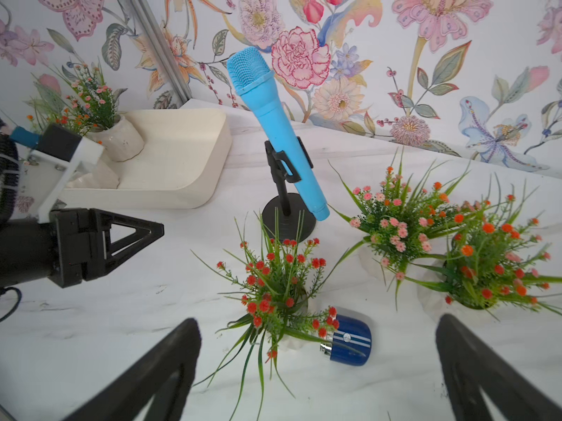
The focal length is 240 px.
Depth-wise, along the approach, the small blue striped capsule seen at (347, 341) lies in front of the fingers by 15cm.
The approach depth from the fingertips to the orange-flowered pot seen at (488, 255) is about 14cm.
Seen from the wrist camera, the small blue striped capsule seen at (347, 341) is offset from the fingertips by 4cm to the right.
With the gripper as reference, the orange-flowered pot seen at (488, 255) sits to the right.
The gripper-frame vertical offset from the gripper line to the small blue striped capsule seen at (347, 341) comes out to 22cm down.
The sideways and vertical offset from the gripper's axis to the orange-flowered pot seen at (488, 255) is 19cm to the right and 7cm down.
